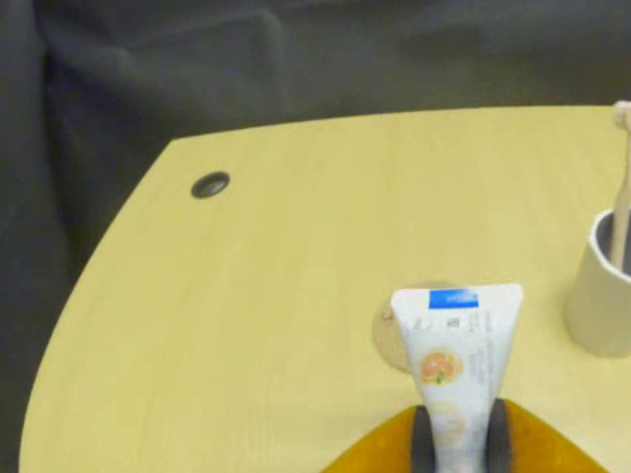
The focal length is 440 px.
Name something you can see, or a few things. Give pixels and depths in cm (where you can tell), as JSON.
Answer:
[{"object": "light wooden table", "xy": [271, 268], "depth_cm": 43.5}, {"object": "toothbrush", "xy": [624, 175]}, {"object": "round cork coaster", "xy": [382, 335]}, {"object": "white toothpaste tube", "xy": [458, 355], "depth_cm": 12.8}, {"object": "white cup", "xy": [628, 281]}]

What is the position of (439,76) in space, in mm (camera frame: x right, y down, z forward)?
(190, -302, 637)

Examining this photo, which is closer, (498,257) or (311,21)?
(498,257)

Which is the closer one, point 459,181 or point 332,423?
point 332,423

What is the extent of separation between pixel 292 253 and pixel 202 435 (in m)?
0.224

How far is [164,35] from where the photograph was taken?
0.695 m

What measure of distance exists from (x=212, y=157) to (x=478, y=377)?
0.598m

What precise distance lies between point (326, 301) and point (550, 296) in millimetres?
203

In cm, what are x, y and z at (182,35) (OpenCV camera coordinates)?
(-27.9, -40.4, 69.0)

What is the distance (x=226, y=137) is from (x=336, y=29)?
10.65 inches

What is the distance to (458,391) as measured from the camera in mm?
125

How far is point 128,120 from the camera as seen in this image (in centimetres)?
84.8

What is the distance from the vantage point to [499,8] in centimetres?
52.6

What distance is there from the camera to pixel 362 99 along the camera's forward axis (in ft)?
2.312

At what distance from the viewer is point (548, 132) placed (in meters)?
0.528

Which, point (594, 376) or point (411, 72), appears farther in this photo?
point (411, 72)

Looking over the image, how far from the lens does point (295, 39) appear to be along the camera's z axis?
25.82 inches

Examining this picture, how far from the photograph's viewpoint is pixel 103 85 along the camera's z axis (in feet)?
2.621
